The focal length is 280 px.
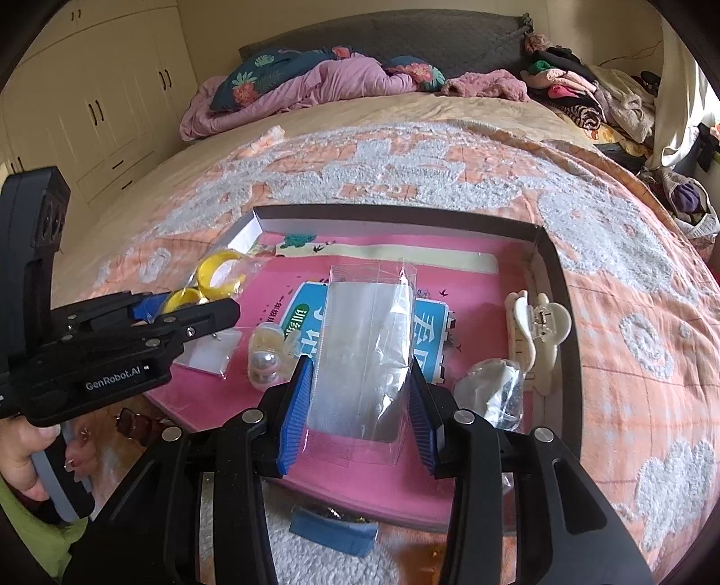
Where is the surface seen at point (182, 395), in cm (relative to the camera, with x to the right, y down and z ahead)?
(-13.6, 7.8, 17.4)

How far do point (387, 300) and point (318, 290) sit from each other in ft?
0.36

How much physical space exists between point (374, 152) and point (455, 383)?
0.43m

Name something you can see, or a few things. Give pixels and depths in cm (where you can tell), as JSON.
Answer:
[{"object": "empty clear packet", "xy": [364, 342]}, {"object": "box", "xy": [405, 213], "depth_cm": 24.0}, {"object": "crumpled silvery bag", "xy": [495, 391], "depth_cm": 11.6}]

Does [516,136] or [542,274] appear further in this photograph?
[516,136]

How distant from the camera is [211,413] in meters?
0.16

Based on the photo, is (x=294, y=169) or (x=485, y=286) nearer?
(x=485, y=286)

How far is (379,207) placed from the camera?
0.807 ft

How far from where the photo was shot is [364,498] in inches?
4.71

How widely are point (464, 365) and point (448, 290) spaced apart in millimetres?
66

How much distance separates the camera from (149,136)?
1.54m

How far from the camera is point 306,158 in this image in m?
0.48

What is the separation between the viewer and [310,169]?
43.0 centimetres

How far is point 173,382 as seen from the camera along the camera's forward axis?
7.22 inches

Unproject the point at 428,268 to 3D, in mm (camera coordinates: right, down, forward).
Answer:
(60, -22, 227)

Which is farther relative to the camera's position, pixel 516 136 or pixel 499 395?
pixel 516 136

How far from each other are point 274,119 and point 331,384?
4.378 feet

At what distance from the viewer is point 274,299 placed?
0.23 metres
